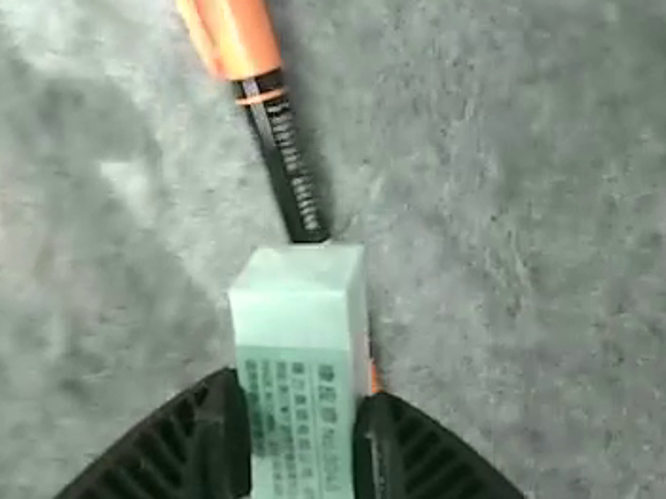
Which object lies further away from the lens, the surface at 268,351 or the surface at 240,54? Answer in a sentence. The surface at 240,54 is further.
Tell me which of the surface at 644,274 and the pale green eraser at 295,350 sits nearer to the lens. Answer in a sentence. It's the pale green eraser at 295,350.
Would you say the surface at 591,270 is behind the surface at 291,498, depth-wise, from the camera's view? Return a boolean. true
